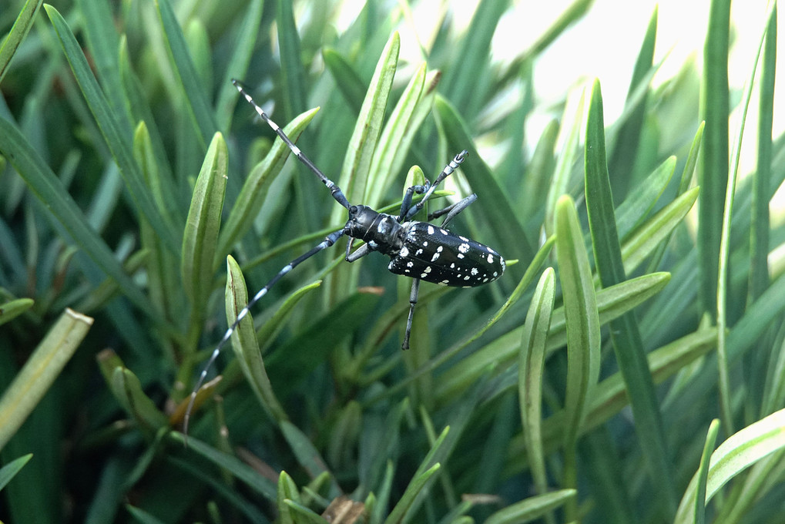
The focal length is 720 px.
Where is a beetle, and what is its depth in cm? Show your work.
Pixel: (387, 239)
Endpoints: (223, 333), (491, 248)
Span in pixels = sqrt((491 - 223)^2 + (333 - 248)^2) = 281 px
Physical span ≈ 4.9 cm
Depth = focal length * physical span / span in pixels = 720 * 4.9 / 281 = 12.6 cm
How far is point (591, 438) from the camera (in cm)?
11.1
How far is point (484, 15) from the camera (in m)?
0.136
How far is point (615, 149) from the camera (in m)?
0.129
